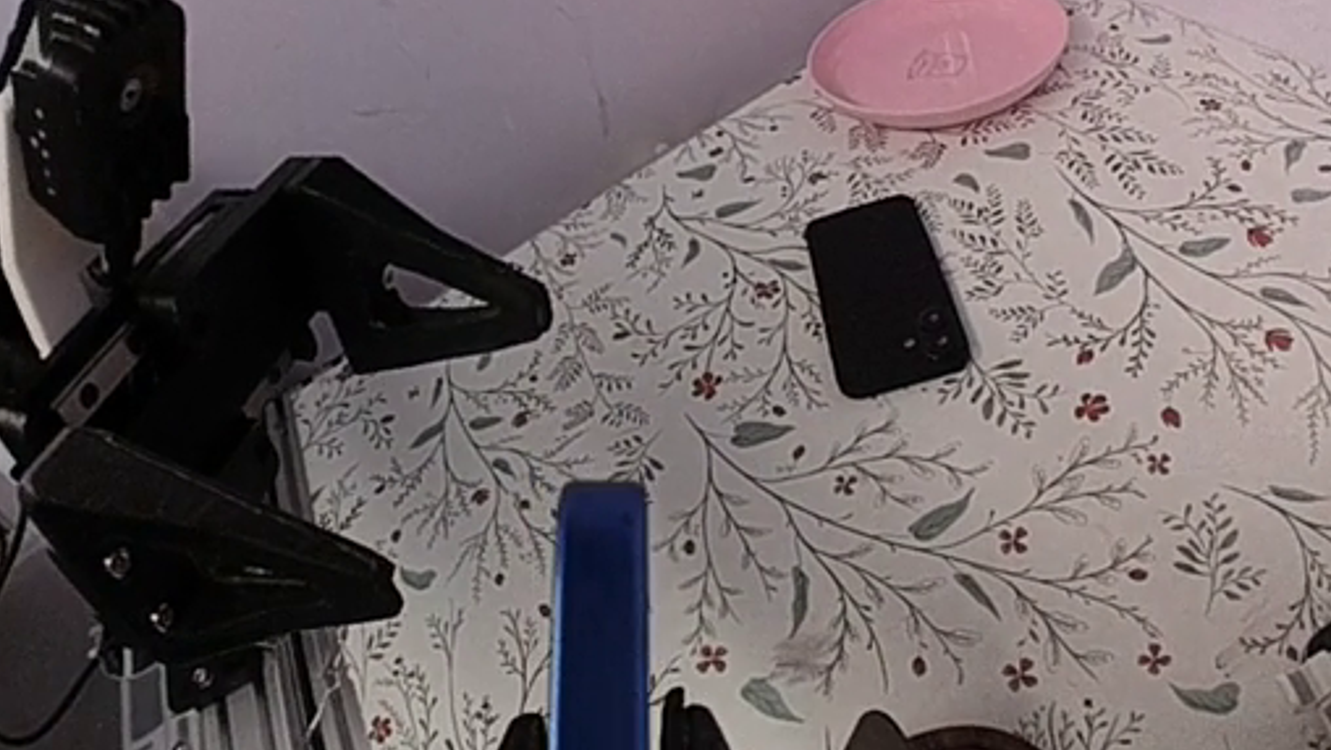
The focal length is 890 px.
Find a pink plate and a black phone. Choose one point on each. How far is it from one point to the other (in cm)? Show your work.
Pink plate: at (939, 51), depth ≈ 63.2 cm
Black phone: at (897, 334), depth ≈ 44.9 cm
Gap in the image plane ≈ 22.9 cm
Depth gap = 63.2 - 44.9 = 18.3 cm
Total distance = √(gap in the image plane² + depth gap²) = √(22.9² + 18.3²) = 29.3 cm
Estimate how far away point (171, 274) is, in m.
0.21
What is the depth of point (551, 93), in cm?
70.8
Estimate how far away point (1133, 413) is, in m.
0.36
